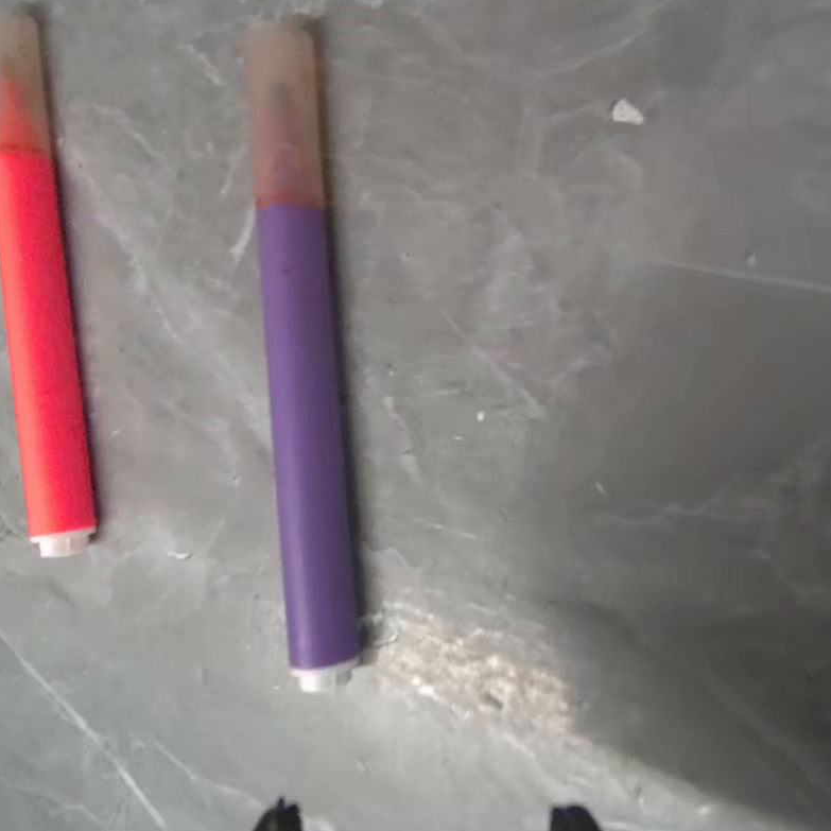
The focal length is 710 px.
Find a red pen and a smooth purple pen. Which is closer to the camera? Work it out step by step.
Red pen: at (6, 34), depth ≈ 18.7 cm
Smooth purple pen: at (304, 374), depth ≈ 15.1 cm
Compare the depths: 15.1 < 18.7
Closer to the camera: smooth purple pen
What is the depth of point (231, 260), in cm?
17.2
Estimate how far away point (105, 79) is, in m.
0.186
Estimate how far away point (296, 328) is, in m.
0.151
